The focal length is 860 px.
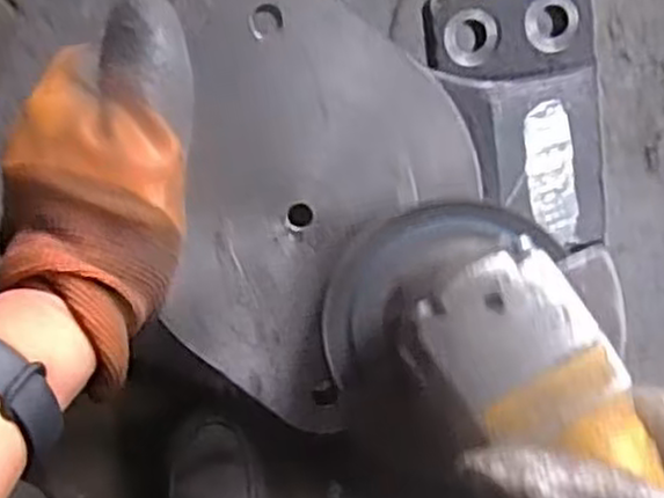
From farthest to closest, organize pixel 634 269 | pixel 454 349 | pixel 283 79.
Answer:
pixel 634 269
pixel 283 79
pixel 454 349

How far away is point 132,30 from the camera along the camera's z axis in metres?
0.303

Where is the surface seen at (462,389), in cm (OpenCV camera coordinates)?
(3.6, 4.0, 24.5)

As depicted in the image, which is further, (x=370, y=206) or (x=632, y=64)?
(x=632, y=64)

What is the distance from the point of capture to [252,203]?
0.327m

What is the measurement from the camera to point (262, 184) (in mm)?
327

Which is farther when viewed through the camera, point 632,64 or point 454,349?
point 632,64

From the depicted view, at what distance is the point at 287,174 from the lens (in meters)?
0.329

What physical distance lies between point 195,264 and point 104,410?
419mm

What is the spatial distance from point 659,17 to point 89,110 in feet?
0.880

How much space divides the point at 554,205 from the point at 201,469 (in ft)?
1.323

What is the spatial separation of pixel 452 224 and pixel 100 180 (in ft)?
0.421

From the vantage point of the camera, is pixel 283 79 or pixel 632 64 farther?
pixel 632 64

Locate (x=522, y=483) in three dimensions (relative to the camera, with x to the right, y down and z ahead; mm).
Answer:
(49, 62, 226)

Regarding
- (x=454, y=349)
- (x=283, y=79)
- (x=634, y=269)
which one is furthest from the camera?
(x=634, y=269)

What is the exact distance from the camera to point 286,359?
0.336 metres

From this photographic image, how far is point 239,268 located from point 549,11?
158mm

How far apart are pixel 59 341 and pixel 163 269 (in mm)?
47

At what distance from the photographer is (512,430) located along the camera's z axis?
242 mm

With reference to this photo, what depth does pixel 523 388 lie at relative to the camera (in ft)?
0.798

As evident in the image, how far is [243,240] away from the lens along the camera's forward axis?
32.7 cm

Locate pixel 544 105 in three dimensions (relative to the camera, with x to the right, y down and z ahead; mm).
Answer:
(80, -53, 352)

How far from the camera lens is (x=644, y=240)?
407mm
